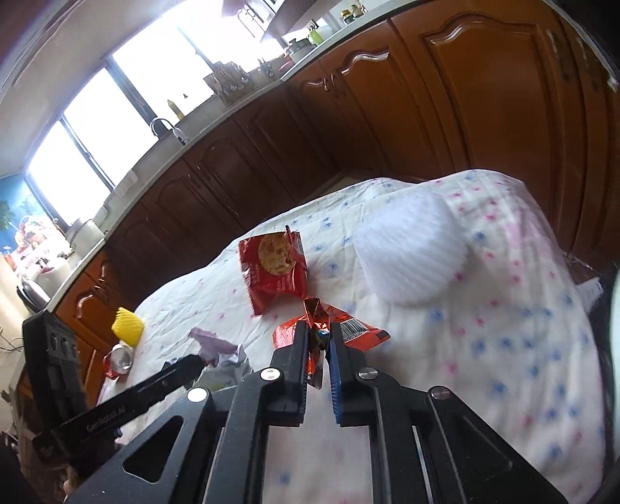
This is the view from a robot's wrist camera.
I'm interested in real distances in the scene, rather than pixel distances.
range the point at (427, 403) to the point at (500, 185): 219 millimeters
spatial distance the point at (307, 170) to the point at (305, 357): 1397 millimeters
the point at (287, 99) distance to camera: 1102 millimeters
